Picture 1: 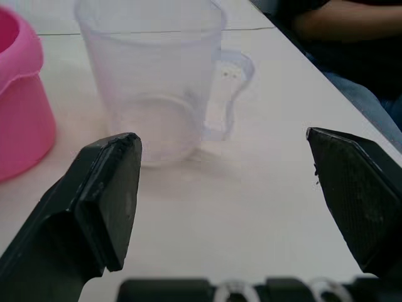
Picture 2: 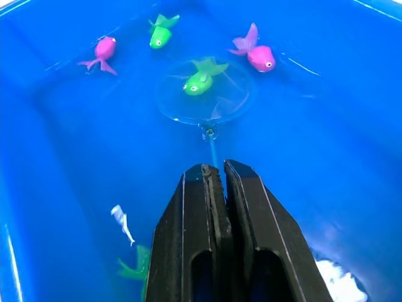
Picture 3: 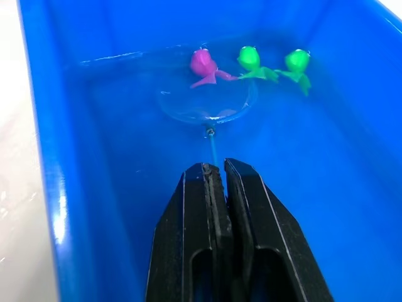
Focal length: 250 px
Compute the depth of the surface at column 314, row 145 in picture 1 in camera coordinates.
The distance between the lens and the surface at column 314, row 145 in picture 1 is 9.4 cm.
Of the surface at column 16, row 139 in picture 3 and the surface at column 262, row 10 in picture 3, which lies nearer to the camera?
Out of the surface at column 16, row 139 in picture 3 and the surface at column 262, row 10 in picture 3, closest to the camera is the surface at column 16, row 139 in picture 3.
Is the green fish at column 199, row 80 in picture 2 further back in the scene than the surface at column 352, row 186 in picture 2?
Yes
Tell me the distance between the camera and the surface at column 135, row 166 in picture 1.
The surface at column 135, row 166 in picture 1 lies at roughly 8.7 cm from the camera.
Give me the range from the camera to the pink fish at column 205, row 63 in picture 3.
In camera coordinates, the pink fish at column 205, row 63 in picture 3 has a depth of 17.0 cm.
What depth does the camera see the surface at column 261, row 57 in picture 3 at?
From where the picture was taken, the surface at column 261, row 57 in picture 3 is about 20.1 cm away.
